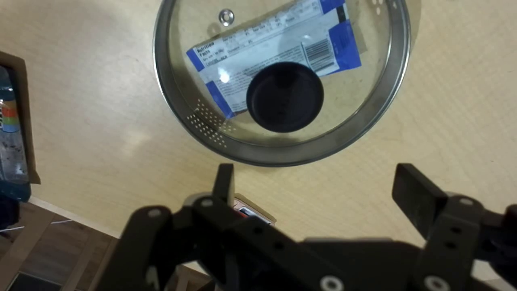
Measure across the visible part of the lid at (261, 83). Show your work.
Real size ~ 21.8 cm
Edge pixels: (160, 83), (400, 83)
Apparent size = 400 - 160 = 240 px
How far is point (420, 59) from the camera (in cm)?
27.3
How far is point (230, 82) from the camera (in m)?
0.262
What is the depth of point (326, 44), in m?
0.248
